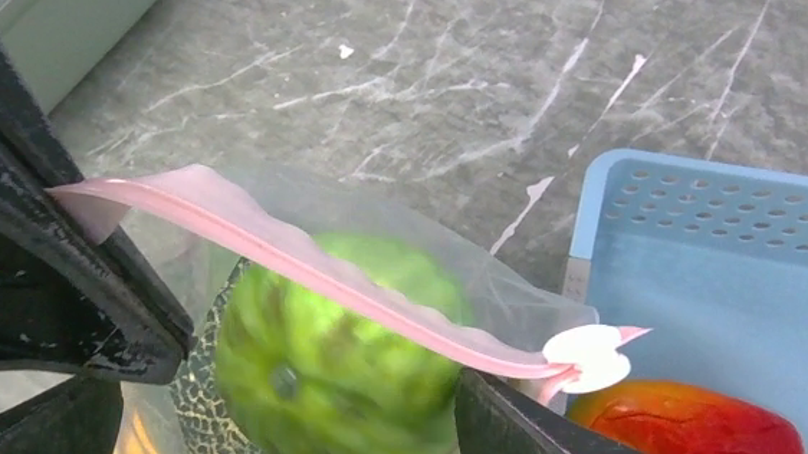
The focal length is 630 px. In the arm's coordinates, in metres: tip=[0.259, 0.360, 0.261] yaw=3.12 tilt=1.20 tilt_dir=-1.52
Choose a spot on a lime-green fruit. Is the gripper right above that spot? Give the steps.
Lime-green fruit: at (338, 391)
Going straight down, the gripper lands at: (292, 382)
Error right in the image: about 0.011 m
Error up in the image: about -0.003 m
Image right, in the arm's axes = (cos(yaw), sin(yaw)) = (cos(3.12), sin(3.12)) = (-1.000, 0.022)
Image up, in the arm's axes = (-sin(yaw), cos(yaw)) = (-0.022, -1.000)
Move = error right * image right + error up * image up = 0.011 * (-1.000, 0.022) + (-0.003) * (-0.022, -1.000) = (-0.011, 0.003) m
Goal = tip + move = (0.259, 0.360) + (-0.011, 0.003) = (0.248, 0.363) m
Distance to move = sqrt((-0.011)^2 + 0.003^2) = 0.011 m
Lined up (within 0.02 m)? 0.011 < 0.02, so yes
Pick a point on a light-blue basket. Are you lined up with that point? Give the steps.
Light-blue basket: at (739, 257)
Going straight down, the gripper lands at: (292, 382)
Error right in the image: about 0.223 m
Error up in the image: about 0.118 m
Image right, in the arm's axes = (cos(yaw), sin(yaw)) = (cos(3.12), sin(3.12)) = (-1.000, 0.022)
Image up, in the arm's axes = (-sin(yaw), cos(yaw)) = (-0.022, -1.000)
Move = error right * image right + error up * image up = 0.223 * (-1.000, 0.022) + 0.118 * (-0.022, -1.000) = (-0.226, -0.113) m
Goal = tip + move = (0.259, 0.360) + (-0.226, -0.113) = (0.033, 0.247) m
Distance to move = sqrt((-0.226)^2 + (-0.113)^2) = 0.253 m
Lined up (within 0.02 m)? 0.253 >= 0.02, so no
